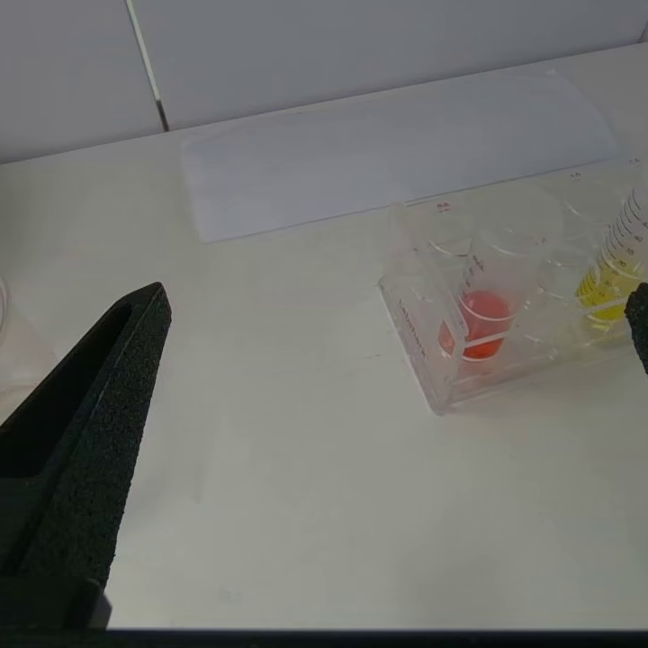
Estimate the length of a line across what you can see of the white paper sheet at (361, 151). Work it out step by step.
True size ≈ 30.0 cm
Edges: (188, 188), (590, 104)
Size in the image = √((590 − 188)² + (188 − 104)²) = 411 px
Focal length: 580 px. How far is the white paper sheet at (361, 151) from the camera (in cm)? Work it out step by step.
Distance from the camera = focal length × true size ÷ size in the image = 580 × 30.0 ÷ 411 = 42.3 cm
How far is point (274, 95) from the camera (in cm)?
42.3
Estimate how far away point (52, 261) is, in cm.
35.0
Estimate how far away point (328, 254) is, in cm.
35.8
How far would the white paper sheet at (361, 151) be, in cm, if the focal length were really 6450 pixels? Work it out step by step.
Distance from the camera = focal length × true size ÷ size in the image = 6450 × 30.0 ÷ 411 = 470.8 cm
